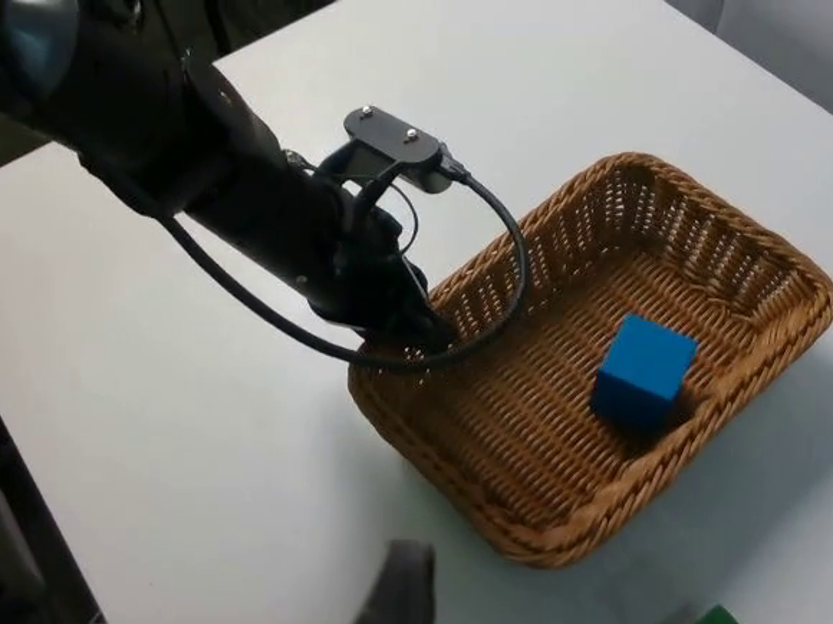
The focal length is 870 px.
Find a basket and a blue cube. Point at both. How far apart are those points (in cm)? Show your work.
Basket: at (519, 431), depth ≈ 60.5 cm
Blue cube: at (645, 372), depth ≈ 55.9 cm
Difference across the image ≈ 8.5 cm
Depth difference = 60.5 - 55.9 = 4.6 cm
Straight-line distance = √(difference across the image² + depth difference²) = √(8.5² + 4.6²) = 9.7 cm
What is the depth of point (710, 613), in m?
0.493
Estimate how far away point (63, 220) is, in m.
0.748
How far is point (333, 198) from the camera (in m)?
0.454
